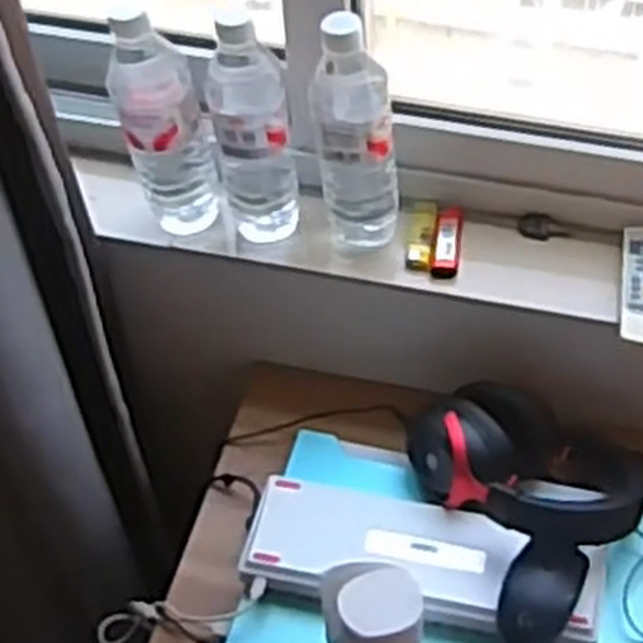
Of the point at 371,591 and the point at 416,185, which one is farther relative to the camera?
the point at 416,185

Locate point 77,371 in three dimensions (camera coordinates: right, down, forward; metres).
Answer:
(-0.223, 0.046, 1.014)

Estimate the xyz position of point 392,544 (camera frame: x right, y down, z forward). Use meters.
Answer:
(0.062, 0.195, 0.936)

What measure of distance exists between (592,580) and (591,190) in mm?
354

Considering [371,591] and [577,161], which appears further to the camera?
[577,161]

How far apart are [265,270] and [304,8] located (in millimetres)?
253

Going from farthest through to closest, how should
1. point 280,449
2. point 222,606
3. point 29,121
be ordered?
point 280,449 > point 222,606 > point 29,121

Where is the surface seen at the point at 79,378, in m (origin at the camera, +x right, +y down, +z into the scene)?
(-0.223, 0.054, 1.020)

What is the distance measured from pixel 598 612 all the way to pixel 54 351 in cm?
52.8

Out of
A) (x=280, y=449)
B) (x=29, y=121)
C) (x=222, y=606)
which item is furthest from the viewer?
(x=280, y=449)

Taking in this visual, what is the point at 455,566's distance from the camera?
36.22 inches

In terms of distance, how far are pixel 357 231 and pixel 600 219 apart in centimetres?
22.7

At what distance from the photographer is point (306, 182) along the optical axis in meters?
1.022

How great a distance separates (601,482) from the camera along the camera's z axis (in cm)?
100.4

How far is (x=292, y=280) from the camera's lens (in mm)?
1055

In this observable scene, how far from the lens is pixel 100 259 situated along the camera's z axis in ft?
3.478

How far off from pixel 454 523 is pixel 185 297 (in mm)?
352

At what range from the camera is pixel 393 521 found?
3.124 feet

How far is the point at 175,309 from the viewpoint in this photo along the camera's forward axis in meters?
1.100

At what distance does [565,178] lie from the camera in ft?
3.259

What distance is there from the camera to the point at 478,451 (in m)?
0.945

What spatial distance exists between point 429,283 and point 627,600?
1.096 feet
